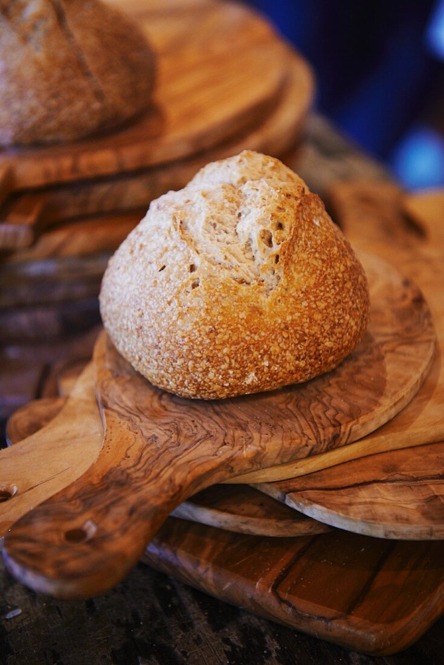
> Give the 3D distance separating the bread roll at [236, 284] and the spot at [91, 494]. Give it in inches. Digits only.
5.2
> What's the straight distance from the spot at [288, 405] over to the spot at [182, 555] (inches)? Digits only.
3.9
> How far does the camera sit from the spot at [91, 494] (inches)? Digits only.
17.6
> Work out how far the spot at [288, 405] is from the camera's viewpoint. Give it in inches. Digits only.
19.8
> From this vantage point, how far off is the bread roll at [236, 284] (inches)? Digits only.
19.3
> What is the distance between the camera and the spot at [193, 320] (inches)? Digits only.
19.1
> The spot at [182, 555] is how far from the camera (inches)? Digits only.
19.6
